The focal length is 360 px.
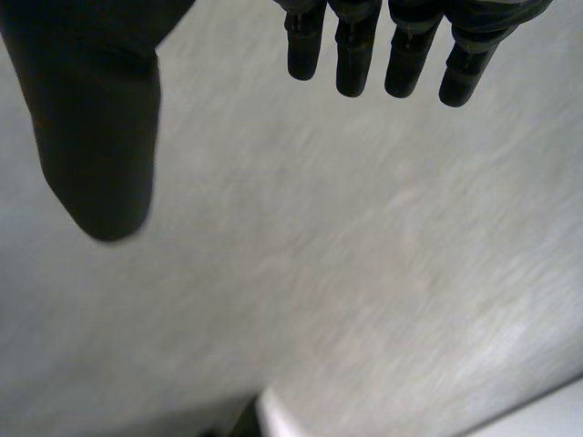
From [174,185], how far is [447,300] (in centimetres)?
91.2

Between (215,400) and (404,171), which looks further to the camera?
(215,400)

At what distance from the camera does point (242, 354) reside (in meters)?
1.01

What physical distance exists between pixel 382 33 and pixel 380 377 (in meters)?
1.12

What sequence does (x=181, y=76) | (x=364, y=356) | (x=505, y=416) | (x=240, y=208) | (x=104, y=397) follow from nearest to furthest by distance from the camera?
(x=181, y=76)
(x=240, y=208)
(x=104, y=397)
(x=364, y=356)
(x=505, y=416)

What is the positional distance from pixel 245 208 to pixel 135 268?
0.883 ft

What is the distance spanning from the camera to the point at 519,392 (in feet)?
5.57

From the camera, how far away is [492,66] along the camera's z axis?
74.3cm

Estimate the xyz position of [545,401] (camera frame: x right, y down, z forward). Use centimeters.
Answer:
(123.9, 89.6, 171.5)

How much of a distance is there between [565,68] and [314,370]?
1040 millimetres

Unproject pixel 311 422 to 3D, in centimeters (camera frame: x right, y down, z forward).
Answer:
(8.4, 76.4, 131.2)

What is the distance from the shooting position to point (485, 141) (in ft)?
2.75

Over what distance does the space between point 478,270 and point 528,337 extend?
59.1cm

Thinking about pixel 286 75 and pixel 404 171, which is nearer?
pixel 286 75

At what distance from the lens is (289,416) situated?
1242 millimetres

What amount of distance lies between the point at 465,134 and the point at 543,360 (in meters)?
1.33

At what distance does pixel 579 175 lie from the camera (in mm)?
996

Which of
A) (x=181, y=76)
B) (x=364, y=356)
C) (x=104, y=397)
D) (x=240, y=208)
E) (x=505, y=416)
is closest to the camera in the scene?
(x=181, y=76)

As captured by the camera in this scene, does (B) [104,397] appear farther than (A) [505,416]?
No

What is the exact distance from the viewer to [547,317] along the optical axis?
1.38 metres

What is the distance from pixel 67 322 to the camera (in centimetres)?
79.2

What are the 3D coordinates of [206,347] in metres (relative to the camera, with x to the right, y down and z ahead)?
(-0.218, 0.351, 0.951)

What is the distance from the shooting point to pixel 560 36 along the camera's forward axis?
2.461ft
